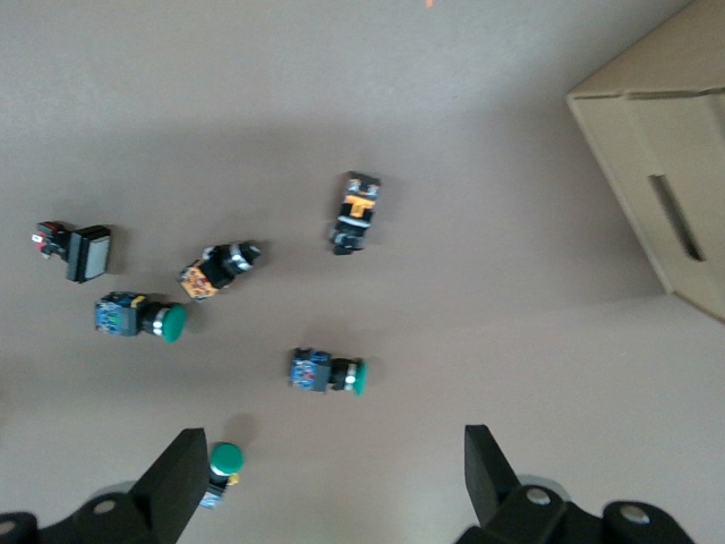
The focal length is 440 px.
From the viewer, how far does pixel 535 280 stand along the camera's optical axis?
451mm

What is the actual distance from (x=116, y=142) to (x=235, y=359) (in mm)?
244

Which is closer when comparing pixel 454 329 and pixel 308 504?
pixel 454 329

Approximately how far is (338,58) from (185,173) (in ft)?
0.570

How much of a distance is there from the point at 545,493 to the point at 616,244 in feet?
1.330

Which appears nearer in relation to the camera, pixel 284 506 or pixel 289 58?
pixel 289 58

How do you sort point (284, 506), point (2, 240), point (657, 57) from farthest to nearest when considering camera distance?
point (284, 506), point (2, 240), point (657, 57)

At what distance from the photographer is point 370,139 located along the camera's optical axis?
1.308 ft

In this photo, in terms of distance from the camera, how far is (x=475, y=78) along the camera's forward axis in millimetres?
382

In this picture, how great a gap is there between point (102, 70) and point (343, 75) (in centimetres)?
20.8

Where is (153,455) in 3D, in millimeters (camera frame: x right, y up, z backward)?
(-254, -217, -522)

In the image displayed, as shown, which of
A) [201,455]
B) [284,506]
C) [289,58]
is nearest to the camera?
[201,455]

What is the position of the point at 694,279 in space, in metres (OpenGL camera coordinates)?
(0.293, -0.005, -0.385)

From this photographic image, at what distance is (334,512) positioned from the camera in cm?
56.1

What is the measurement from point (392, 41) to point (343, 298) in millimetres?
243

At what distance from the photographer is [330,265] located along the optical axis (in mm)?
441

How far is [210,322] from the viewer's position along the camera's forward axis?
0.461 meters

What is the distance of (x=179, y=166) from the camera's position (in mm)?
403

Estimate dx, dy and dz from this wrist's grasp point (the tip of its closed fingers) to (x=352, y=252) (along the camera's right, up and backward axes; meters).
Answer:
(-0.001, 0.080, -0.255)

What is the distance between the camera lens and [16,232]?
1.385ft

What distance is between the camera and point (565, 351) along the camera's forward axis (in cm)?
48.2

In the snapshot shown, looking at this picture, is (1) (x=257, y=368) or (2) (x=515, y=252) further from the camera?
(1) (x=257, y=368)

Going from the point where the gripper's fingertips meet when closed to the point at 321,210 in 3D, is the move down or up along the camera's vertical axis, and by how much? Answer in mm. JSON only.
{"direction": "up", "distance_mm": 121}

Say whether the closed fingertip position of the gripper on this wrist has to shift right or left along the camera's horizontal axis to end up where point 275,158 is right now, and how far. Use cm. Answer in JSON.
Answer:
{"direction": "left", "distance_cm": 7.1}

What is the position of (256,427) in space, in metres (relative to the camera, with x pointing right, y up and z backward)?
(-0.127, -0.180, -0.510)

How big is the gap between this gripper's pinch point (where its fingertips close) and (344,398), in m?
0.344

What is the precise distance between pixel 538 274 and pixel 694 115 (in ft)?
0.717
